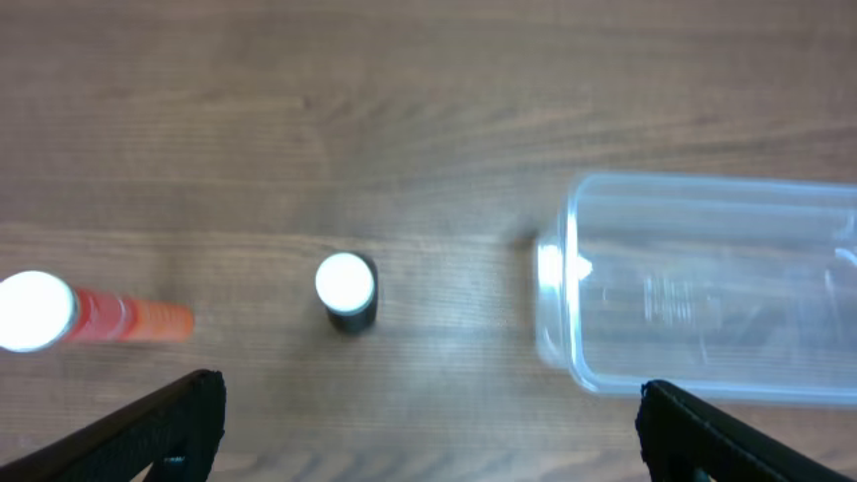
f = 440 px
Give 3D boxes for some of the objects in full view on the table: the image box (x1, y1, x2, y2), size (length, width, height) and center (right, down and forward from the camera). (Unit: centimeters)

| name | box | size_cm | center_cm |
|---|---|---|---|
| black bottle with white cap | [315, 252, 379, 335] | [3.9, 3.2, 11.1] | [-4.5, 3.9, 28.2] |

